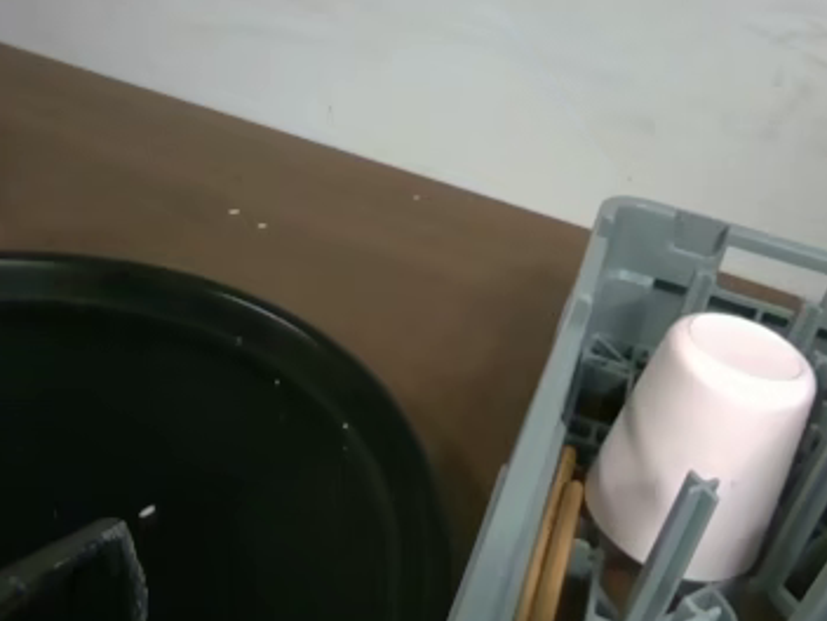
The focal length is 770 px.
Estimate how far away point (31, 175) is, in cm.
51.9
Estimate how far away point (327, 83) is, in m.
0.652
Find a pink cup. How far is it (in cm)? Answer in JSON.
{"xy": [710, 422], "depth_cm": 26.9}
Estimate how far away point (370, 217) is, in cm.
56.9
